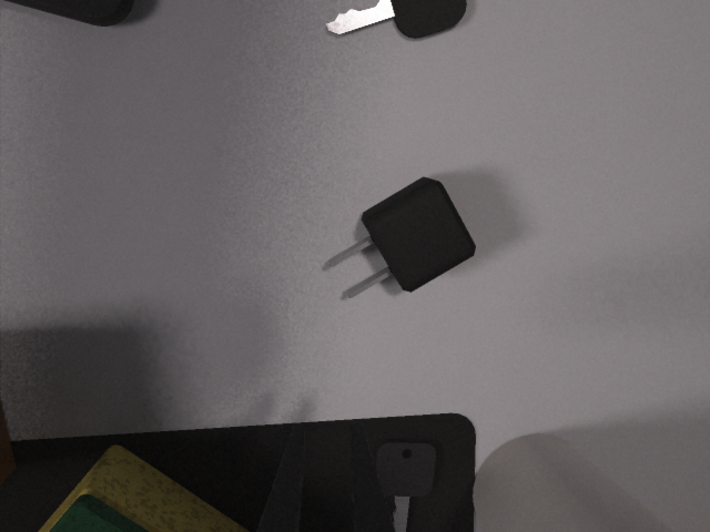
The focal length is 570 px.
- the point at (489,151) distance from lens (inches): 7.9
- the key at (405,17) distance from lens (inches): 7.3
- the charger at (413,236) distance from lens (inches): 7.2
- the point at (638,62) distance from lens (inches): 7.9
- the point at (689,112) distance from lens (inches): 8.1
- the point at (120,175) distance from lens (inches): 7.6
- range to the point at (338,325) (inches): 8.3
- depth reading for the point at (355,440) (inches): 5.0
